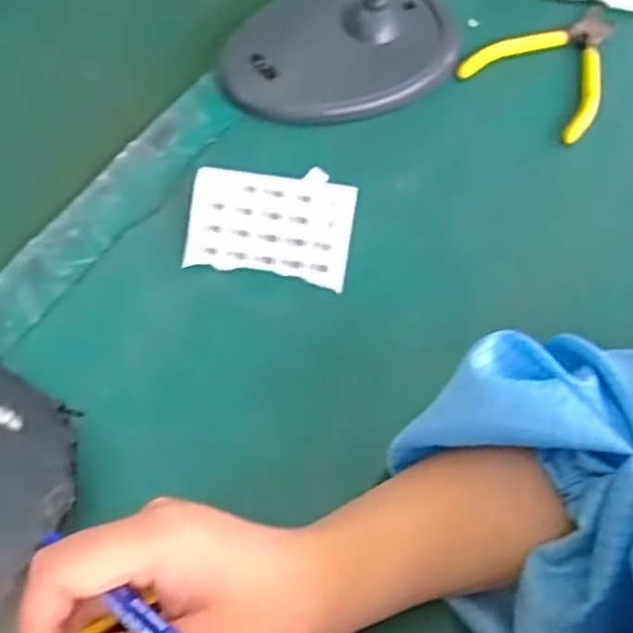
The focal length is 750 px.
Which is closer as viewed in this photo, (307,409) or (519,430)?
(519,430)

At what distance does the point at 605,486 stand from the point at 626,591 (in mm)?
38

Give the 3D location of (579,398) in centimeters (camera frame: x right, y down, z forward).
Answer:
(10.5, 3.3, 29.5)

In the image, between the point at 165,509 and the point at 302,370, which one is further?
the point at 302,370

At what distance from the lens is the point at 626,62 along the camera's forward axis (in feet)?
1.683

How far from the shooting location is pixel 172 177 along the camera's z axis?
0.454 meters

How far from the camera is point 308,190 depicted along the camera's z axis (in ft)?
1.407

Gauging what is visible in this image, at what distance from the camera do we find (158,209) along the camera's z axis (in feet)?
1.442

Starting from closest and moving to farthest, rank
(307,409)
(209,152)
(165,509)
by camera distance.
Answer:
(165,509) → (307,409) → (209,152)

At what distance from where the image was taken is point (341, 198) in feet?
1.416

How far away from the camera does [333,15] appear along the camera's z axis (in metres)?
0.513

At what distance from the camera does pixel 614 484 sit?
10.63 inches

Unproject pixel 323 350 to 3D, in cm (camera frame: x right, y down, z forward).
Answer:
(0.4, 1.8, 39.5)

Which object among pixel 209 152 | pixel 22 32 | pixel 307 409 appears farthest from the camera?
pixel 22 32

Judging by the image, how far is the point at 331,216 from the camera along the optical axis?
42.7 centimetres

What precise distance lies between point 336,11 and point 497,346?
29.1cm

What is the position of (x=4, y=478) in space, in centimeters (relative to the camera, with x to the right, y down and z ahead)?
(-14.0, 7.3, 33.2)

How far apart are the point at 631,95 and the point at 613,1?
89 mm

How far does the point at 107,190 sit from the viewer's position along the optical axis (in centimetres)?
44.4

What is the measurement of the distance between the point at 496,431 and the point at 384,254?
0.171 m

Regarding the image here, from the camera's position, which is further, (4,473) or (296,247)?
(296,247)

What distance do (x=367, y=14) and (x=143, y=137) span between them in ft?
0.567

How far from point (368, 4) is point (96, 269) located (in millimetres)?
256
